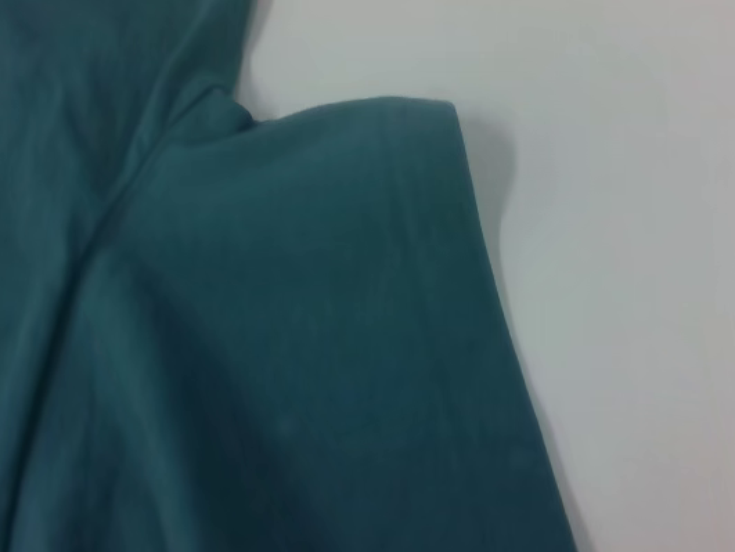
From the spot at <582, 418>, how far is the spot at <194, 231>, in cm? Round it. 12 cm
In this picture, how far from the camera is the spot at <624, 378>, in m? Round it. 0.22 m
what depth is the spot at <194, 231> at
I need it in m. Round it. 0.24 m
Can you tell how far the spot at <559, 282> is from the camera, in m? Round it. 0.23 m
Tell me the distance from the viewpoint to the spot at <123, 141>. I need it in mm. 258 mm
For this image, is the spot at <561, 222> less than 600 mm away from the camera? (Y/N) Y
